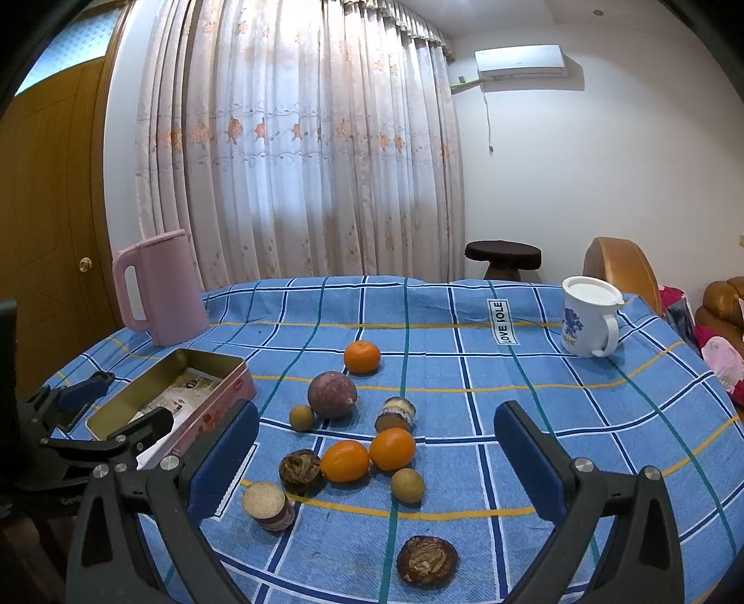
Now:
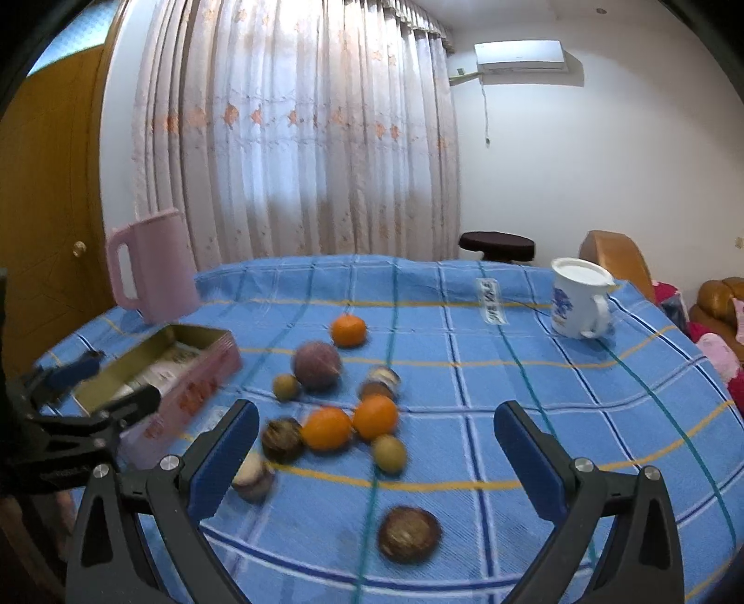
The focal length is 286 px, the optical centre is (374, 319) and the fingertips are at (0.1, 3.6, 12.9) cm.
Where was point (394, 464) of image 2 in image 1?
[412, 495]
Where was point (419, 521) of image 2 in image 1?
[437, 549]
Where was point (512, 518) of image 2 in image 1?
[525, 543]
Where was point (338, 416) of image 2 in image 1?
[355, 447]
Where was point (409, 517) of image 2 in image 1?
[427, 545]
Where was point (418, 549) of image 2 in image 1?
[436, 575]
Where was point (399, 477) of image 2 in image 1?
[417, 507]
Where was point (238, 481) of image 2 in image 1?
[260, 513]
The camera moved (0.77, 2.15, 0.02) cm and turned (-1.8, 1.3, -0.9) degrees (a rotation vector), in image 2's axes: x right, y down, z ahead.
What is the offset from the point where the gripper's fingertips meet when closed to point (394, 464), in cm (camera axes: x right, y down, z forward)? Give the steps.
Same point in image 1: (412, 495)
Lens distortion: too large to triangulate
Estimated depth: about 18.6 cm
Right of the camera: about 1.4 cm
Down from the camera: about 10.4 cm
Offset = (right, down, depth) - fingertips = (1.4, 10.4, 18.6) - (0.1, 3.6, 12.9) = (1.3, 6.8, 5.7) cm
Is that point where the fingertips would close? no
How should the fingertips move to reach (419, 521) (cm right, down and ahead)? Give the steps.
Same point in image 1: (437, 549)
Lens distortion: too large to triangulate
Estimated depth: about 13.5 cm
Right of the camera: about 2.6 cm
Down from the camera: about 11.8 cm
Offset = (right, down, depth) - fingertips = (2.6, 11.8, 13.5) - (0.1, 3.6, 12.9) = (2.5, 8.2, 0.6) cm
Is that point where the fingertips would close? no
